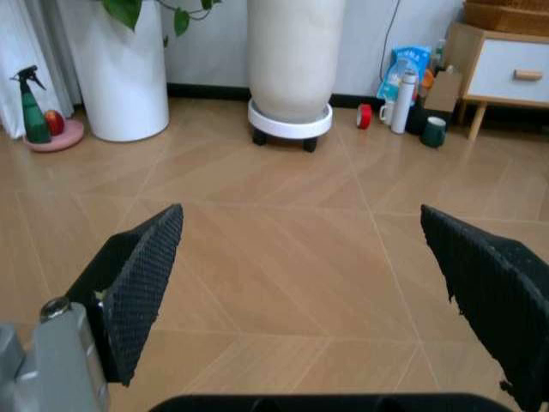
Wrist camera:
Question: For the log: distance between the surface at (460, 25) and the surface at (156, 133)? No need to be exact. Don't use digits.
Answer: One hundred fifty-four centimetres.

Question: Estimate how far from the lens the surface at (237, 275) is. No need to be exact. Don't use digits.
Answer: Seventy-three centimetres.

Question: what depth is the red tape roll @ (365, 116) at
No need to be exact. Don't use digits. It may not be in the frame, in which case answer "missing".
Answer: One hundred forty centimetres.

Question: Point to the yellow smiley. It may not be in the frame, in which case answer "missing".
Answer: missing

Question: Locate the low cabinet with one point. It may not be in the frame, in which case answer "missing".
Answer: (510, 72)

